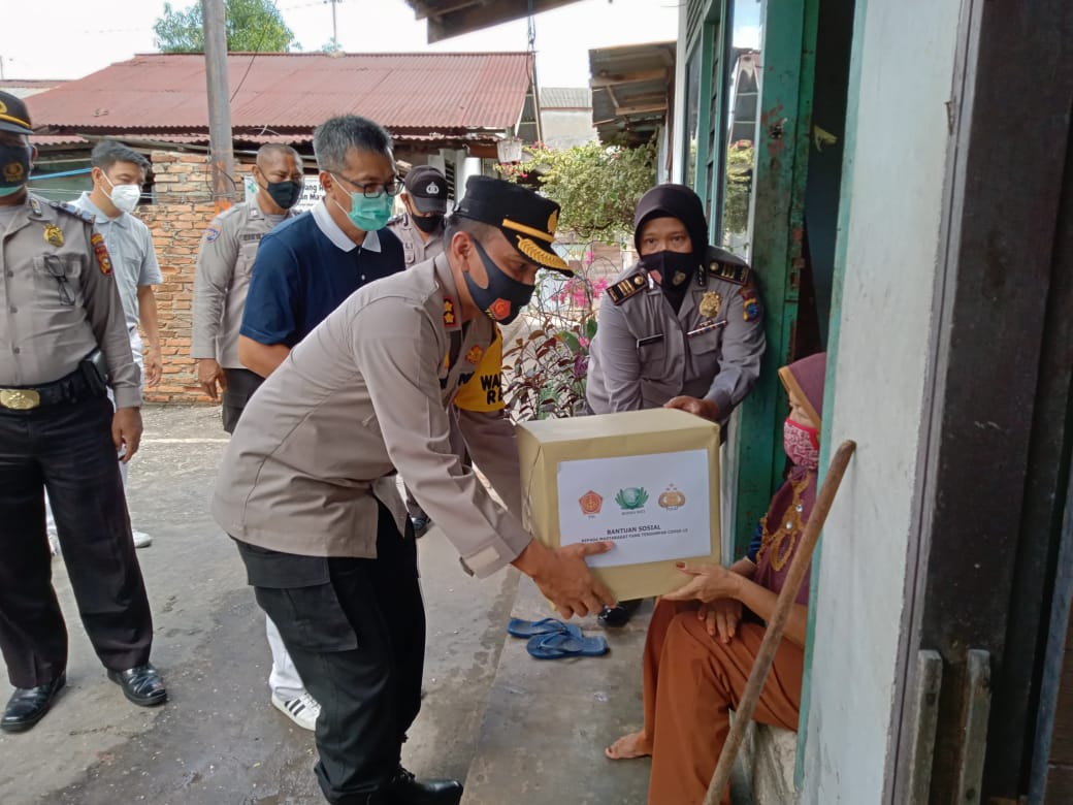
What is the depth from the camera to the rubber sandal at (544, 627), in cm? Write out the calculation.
Edge pixels: (506, 631), (583, 630)
True size across the view ≈ 29.0 cm
Size in pixels = √((583 − 506)² + (631 − 630)²) = 77 px
Focal length ≈ 810 px
Depth = focal length × true size ÷ size in pixels = 810 × 29.0 ÷ 77 = 305.1 cm
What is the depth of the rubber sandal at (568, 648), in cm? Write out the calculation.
Edge pixels: (526, 649), (608, 644)
True size across the view ≈ 29.6 cm
Size in pixels = √((608 − 526)² + (649 − 644)²) = 82 px
Depth = focal length × true size ÷ size in pixels = 810 × 29.6 ÷ 82 = 292.4 cm
